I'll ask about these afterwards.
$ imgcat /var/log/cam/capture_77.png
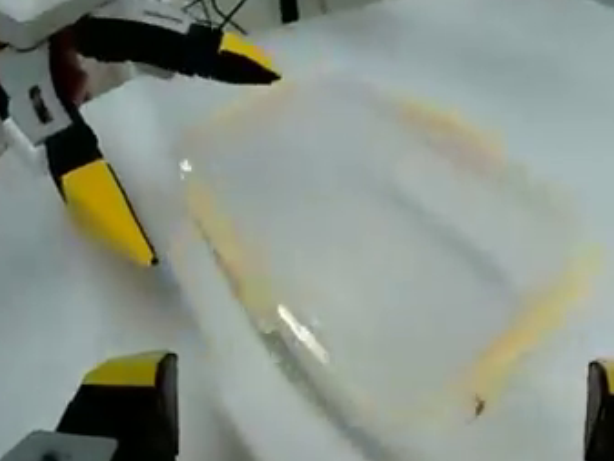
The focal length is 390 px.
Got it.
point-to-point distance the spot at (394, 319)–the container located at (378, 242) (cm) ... 5.0
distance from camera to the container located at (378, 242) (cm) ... 21.5
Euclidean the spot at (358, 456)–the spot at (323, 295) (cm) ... 8.3
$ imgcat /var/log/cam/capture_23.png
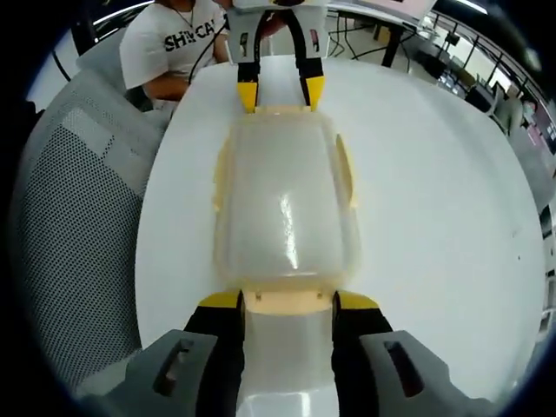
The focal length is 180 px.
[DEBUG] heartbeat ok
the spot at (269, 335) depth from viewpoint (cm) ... 11.2
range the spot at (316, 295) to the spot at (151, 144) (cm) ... 25.5
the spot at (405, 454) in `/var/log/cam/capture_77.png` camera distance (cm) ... 13.5
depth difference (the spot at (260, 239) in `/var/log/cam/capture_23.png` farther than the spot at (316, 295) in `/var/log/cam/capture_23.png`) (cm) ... 2.7
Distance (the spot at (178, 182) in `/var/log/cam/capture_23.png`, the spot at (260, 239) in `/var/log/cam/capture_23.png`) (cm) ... 10.4
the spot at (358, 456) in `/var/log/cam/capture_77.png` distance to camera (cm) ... 13.9
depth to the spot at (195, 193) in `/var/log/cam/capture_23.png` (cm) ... 15.7
